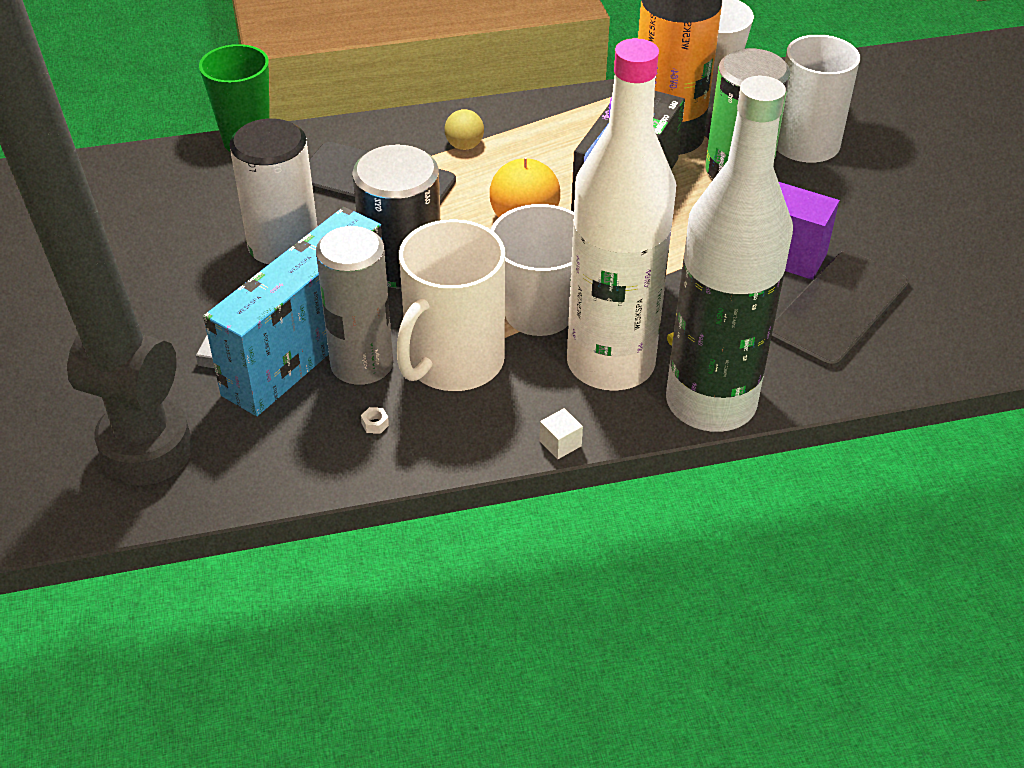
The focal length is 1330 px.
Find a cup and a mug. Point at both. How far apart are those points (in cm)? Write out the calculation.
Cup: pixel (537, 247), depth ≈ 116.5 cm
Mug: pixel (817, 97), depth ≈ 127.8 cm
Gap in the image plane ≈ 31.3 cm
Depth gap = 127.8 - 116.5 = 11.3 cm
Total distance = √(gap in the image plane² + depth gap²) = √(31.3² + 11.3²) = 33.3 cm
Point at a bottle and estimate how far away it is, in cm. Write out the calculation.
Location: (621, 235)
Edge pixels: (574, 211), (672, 217)
Apparent span = √((672 - 574)² + (217 - 211)²) = 98 px
Real span ≈ 7.5 cm
Depth = focal length · real span / apparent span = 1330 · 7.5 / 98 = 101.8 cm
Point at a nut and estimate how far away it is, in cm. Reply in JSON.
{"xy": [372, 415], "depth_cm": 108.1}
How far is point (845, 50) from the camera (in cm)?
130.1
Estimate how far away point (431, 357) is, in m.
1.08
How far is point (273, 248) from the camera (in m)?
1.20
